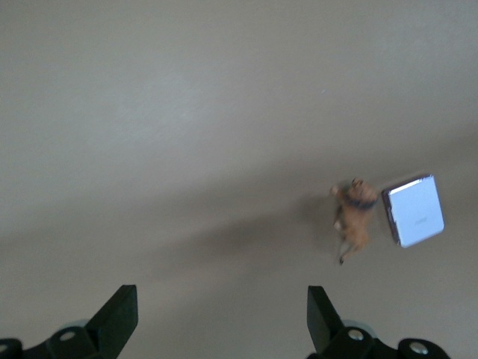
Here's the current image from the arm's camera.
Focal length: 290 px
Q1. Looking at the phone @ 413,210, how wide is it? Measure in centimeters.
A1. Close to 8 centimeters.

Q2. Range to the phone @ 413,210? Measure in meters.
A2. I'd estimate 0.41 meters.

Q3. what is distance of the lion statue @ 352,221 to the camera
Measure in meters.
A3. It's 0.40 meters away.

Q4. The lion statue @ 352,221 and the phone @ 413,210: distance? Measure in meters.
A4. It's about 0.09 meters.

